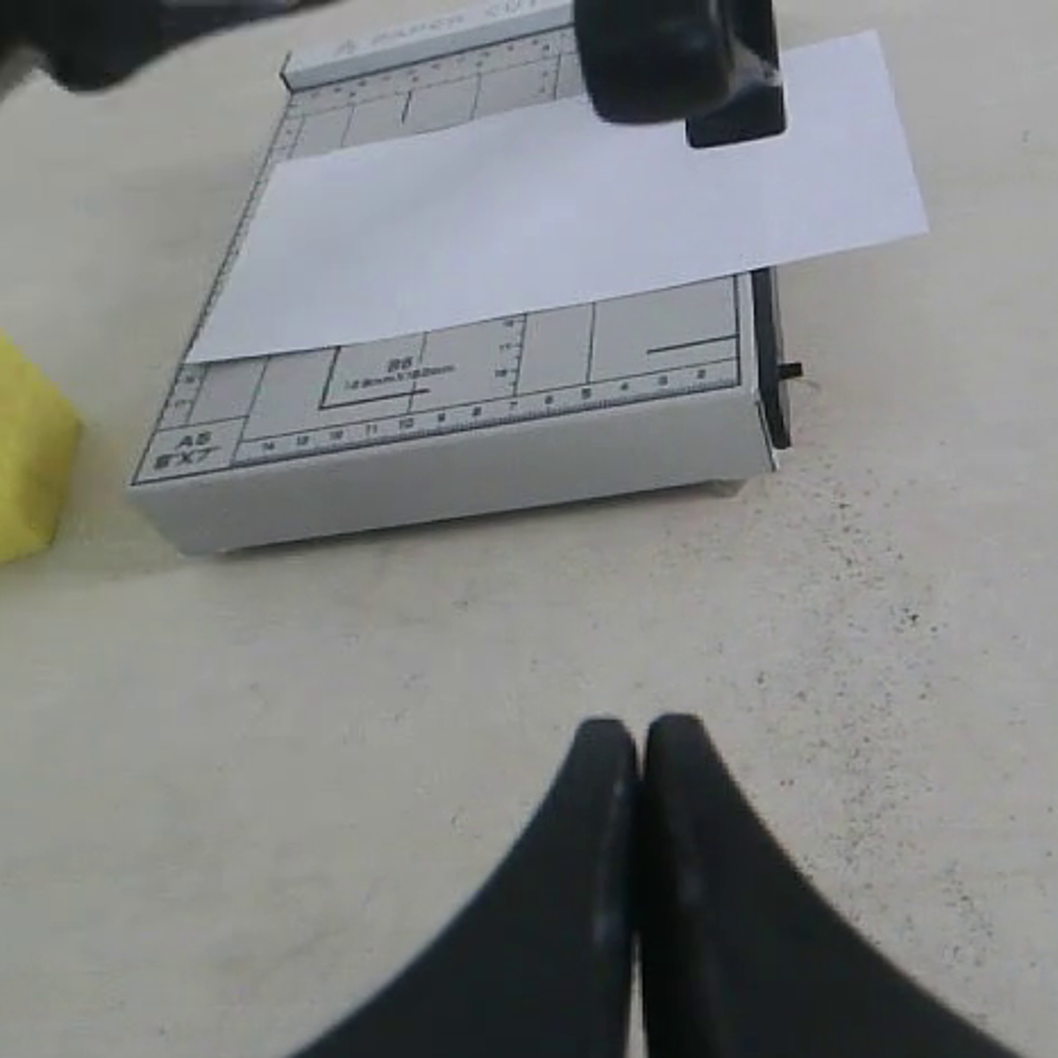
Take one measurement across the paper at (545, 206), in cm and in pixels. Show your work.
Physical size ≈ 21.4 cm
Endpoints: (231, 272), (902, 132)
Apparent size = √((902 - 231)² + (272 - 132)²) = 685 px
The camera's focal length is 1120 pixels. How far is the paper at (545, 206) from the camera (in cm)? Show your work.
Depth = focal length × physical size / apparent size = 1120 × 21.4 / 685 = 35.0 cm
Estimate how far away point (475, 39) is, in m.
0.421
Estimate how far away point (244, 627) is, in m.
0.317
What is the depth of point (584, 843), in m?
0.089
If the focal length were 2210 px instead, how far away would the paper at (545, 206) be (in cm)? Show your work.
Depth = focal length × physical size / apparent size = 2210 × 21.4 / 685 = 69.0 cm
